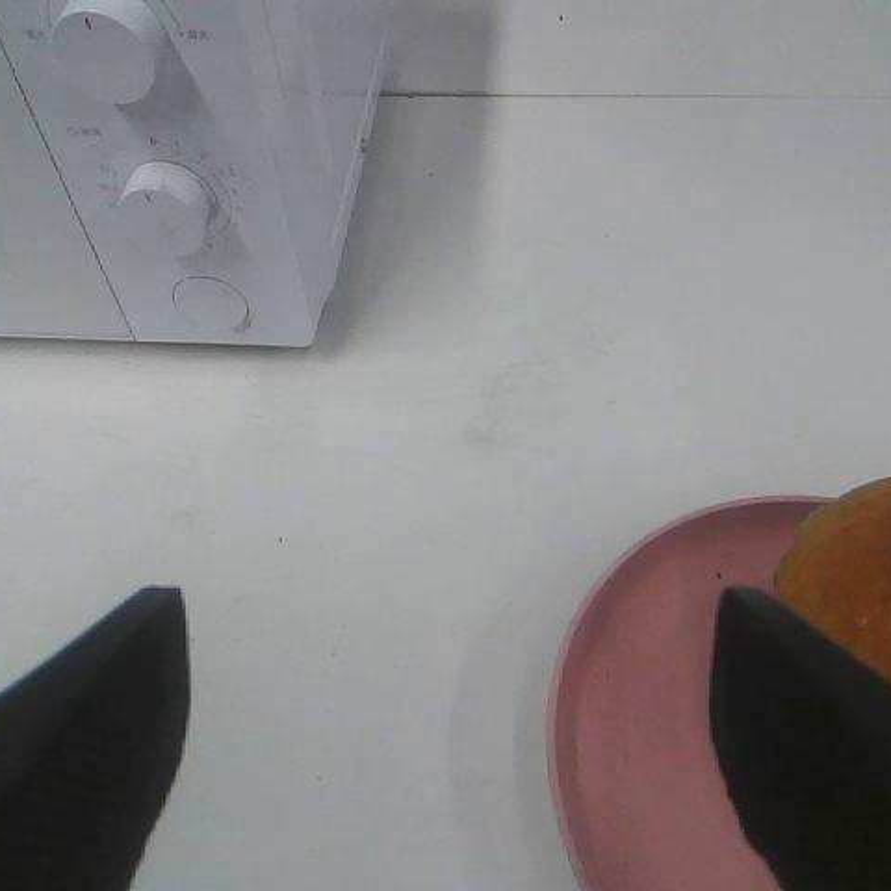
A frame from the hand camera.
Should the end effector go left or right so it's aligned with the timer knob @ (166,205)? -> Left
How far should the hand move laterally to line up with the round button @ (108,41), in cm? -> 11.3 centimetres left
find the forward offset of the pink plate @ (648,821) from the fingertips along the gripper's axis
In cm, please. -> 15.1 centimetres
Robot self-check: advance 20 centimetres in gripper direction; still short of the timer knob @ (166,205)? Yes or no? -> Yes
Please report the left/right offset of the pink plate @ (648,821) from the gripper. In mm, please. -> 71 millimetres right
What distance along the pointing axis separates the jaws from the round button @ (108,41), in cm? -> 24.5 centimetres
